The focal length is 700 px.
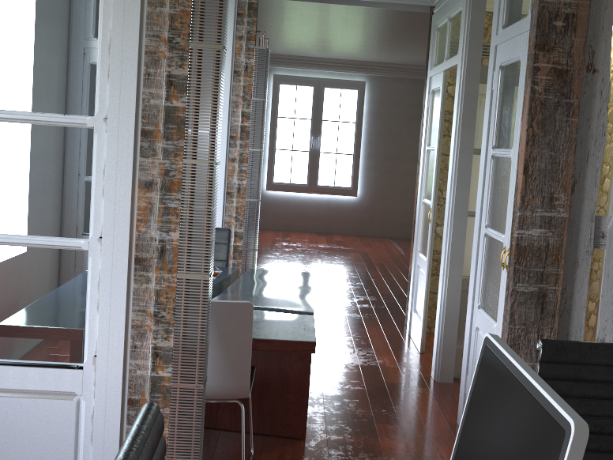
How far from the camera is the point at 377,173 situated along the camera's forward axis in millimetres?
12139

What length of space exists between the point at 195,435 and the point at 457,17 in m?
3.54

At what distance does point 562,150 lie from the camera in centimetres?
236

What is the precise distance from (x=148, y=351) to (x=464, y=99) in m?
2.91

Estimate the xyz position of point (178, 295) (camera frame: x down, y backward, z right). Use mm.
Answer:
(229, -2479, -444)

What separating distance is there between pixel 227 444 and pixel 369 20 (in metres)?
5.54

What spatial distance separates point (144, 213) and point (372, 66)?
9.87 meters

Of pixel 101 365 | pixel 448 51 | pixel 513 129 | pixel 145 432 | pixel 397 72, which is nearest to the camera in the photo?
pixel 145 432

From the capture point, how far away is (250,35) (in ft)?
17.8

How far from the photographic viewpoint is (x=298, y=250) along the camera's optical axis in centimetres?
1019

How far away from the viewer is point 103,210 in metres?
2.49

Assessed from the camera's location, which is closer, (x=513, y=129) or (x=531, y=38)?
(x=531, y=38)

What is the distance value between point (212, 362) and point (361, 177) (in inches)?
370

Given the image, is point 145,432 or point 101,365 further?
point 101,365

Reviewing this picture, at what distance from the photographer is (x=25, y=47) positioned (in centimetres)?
243

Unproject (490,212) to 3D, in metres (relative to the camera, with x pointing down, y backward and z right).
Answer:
(-0.10, -3.77, 1.00)

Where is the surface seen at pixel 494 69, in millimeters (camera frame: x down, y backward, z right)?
(-886, -3781, 1039)

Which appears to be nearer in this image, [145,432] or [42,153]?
[145,432]

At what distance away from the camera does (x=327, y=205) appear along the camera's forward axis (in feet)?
40.0

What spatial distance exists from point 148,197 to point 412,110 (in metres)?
10.0

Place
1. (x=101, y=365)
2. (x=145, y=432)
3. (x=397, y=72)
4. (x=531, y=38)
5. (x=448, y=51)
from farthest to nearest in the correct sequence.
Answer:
(x=397, y=72) > (x=448, y=51) > (x=101, y=365) > (x=531, y=38) > (x=145, y=432)

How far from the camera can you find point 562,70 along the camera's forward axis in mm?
2326

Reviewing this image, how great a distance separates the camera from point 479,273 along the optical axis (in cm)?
385
